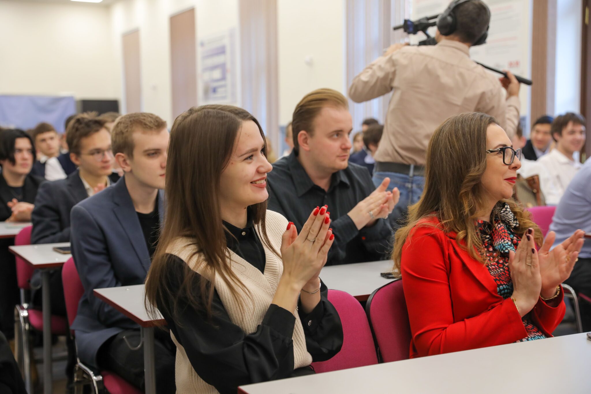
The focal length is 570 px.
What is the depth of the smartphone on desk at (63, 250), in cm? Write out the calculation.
Edge pixels: (53, 250), (70, 249)
Actual size ≈ 8.3 cm
Size in pixels = sqrt((70 - 53)^2 + (250 - 249)^2) = 17 px
Distance from the camera = focal length * actual size / size in pixels = 570 * 8.3 / 17 = 278.3 cm
